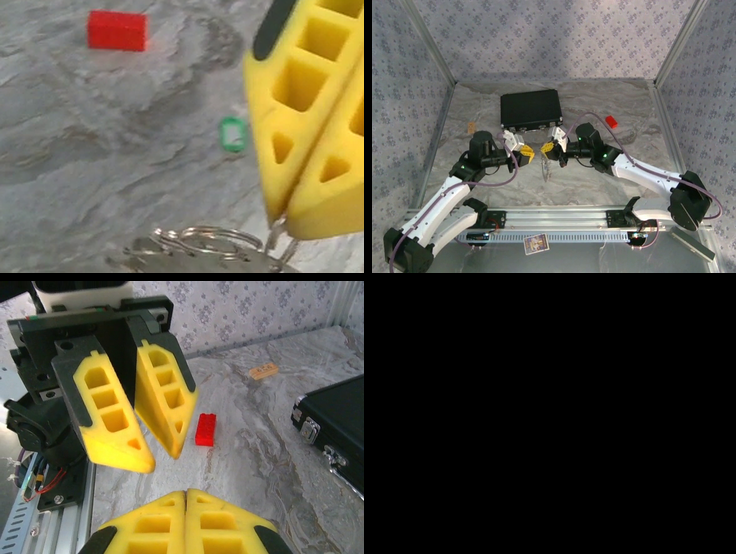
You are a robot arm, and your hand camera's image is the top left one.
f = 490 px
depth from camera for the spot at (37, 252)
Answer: 35.6 centimetres.
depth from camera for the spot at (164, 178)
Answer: 41.6 centimetres.
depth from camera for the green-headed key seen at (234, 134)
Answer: 45.9 centimetres.
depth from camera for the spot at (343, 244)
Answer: 37.4 centimetres.
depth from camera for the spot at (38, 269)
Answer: 34.5 centimetres.
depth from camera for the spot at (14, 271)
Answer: 34.4 centimetres.
